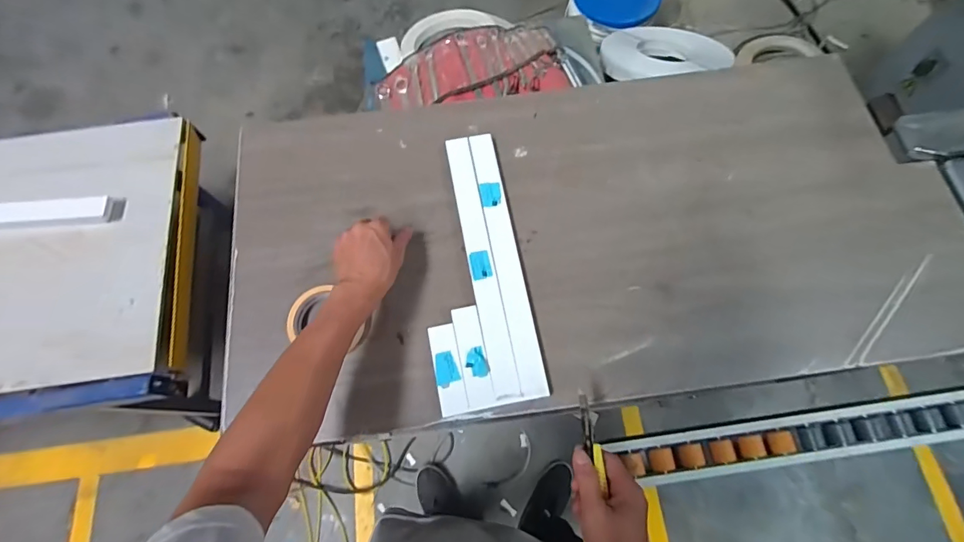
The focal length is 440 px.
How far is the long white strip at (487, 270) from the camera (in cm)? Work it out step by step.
Edge pixels: (455, 138), (509, 399)
Actual size ≈ 37.3 cm
Apparent size = √((509 - 455)² + (399 - 138)²) = 267 px
Distance from the camera = focal length × actual size / apparent size = 440 × 37.3 / 267 = 61.5 cm
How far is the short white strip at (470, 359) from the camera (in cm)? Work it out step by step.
Edge pixels: (464, 307), (482, 409)
Actual size ≈ 13.4 cm
Apparent size = √((482 - 464)² + (409 - 307)²) = 104 px
Distance from the camera = focal length × actual size / apparent size = 440 × 13.4 / 104 = 56.7 cm
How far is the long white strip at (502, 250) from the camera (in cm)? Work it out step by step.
Edge pixels: (479, 135), (537, 398)
Actual size ≈ 37.8 cm
Apparent size = √((537 - 479)² + (398 - 135)²) = 269 px
Distance from the camera = focal length × actual size / apparent size = 440 × 37.8 / 269 = 61.8 cm
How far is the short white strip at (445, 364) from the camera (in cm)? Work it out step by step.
Edge pixels: (438, 325), (456, 415)
Actual size ≈ 11.7 cm
Apparent size = √((456 - 438)² + (415 - 325)²) = 92 px
Distance from the camera = focal length × actual size / apparent size = 440 × 11.7 / 92 = 56.0 cm
